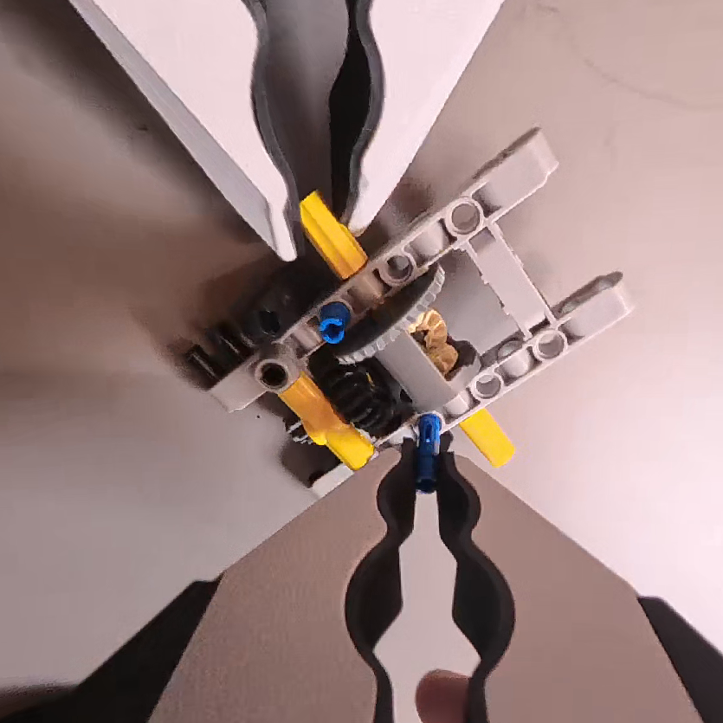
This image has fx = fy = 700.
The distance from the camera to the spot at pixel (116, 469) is 6.8 in.
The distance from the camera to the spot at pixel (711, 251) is 6.8 in.
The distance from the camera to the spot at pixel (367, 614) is 3.6 in.
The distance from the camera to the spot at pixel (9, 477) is 6.7 in.
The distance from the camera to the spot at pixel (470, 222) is 5.7 in.
